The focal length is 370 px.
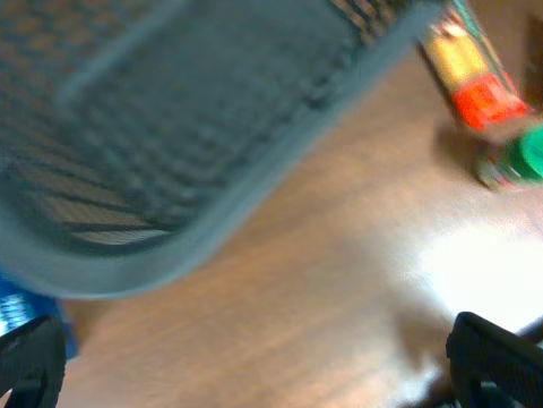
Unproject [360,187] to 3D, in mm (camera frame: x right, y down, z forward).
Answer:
(116, -21, 480)

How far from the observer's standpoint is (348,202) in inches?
18.69

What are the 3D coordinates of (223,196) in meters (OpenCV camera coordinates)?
(-0.023, -0.003, 0.175)

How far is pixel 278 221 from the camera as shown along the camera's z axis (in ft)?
1.507

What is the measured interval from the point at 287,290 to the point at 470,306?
240 mm

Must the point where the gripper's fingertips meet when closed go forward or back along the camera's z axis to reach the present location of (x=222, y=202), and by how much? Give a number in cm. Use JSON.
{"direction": "forward", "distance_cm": 7.9}

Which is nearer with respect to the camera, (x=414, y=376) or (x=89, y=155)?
(x=89, y=155)

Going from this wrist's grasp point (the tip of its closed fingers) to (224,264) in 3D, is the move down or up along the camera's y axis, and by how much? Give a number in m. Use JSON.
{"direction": "down", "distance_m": 0.039}

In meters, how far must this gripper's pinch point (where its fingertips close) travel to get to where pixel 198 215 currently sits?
0.089

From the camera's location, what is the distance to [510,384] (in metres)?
0.067

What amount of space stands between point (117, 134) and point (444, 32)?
0.451m

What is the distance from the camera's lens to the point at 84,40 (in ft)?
1.430

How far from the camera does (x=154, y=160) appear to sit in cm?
42.4

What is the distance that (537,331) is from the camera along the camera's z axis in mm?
477

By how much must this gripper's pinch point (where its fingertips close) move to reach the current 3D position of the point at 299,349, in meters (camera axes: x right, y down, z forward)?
(0.034, 0.140, 0.342)

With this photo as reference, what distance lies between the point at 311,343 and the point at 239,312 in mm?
95

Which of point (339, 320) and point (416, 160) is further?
point (416, 160)

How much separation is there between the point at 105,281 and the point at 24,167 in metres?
0.352

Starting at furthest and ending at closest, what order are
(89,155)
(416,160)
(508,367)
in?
1. (416,160)
2. (89,155)
3. (508,367)

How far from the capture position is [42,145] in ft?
1.399

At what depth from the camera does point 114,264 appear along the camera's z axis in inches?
6.41

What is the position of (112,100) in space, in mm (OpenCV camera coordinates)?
(-187, -122, 430)

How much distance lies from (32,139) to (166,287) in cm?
23.4

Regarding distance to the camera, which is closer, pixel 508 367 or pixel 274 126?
pixel 508 367

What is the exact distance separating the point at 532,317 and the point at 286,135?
1.589 feet

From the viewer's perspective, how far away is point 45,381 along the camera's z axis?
75 millimetres

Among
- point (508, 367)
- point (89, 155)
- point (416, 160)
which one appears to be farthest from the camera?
point (416, 160)
